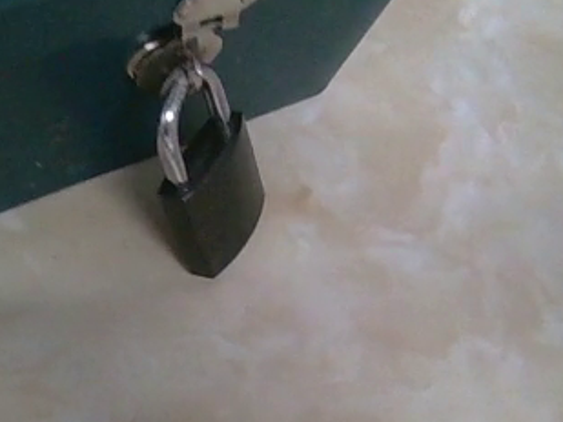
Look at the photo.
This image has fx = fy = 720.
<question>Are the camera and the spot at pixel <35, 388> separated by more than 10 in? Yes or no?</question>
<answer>No.</answer>
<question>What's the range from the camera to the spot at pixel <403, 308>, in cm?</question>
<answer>20.9</answer>
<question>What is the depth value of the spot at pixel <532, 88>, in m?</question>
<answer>0.293</answer>
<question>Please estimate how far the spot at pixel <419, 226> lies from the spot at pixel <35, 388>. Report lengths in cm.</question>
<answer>12.8</answer>
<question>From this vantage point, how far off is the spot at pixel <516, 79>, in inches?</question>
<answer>11.5</answer>
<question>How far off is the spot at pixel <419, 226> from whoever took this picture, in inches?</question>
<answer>9.0</answer>
